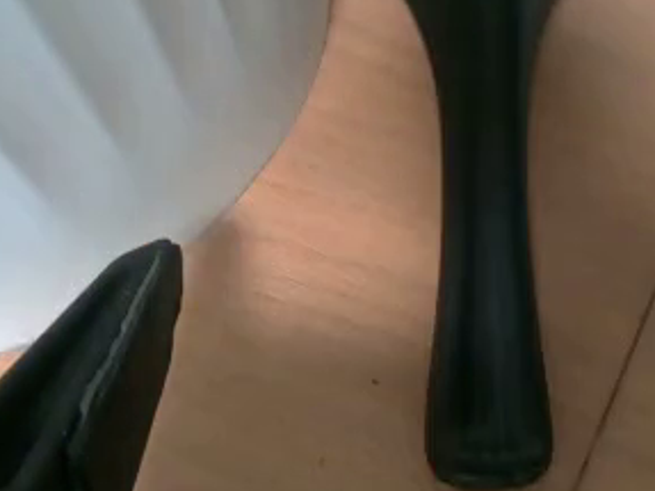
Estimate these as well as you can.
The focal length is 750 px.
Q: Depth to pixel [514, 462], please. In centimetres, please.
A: 11.7 centimetres
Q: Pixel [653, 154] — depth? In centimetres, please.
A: 15.1 centimetres
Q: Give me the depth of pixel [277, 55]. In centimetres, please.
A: 14.5 centimetres
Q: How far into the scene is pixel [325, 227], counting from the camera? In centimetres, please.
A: 14.6 centimetres
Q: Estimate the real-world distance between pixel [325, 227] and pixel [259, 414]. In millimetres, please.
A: 38 millimetres
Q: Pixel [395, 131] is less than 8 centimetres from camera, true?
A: No
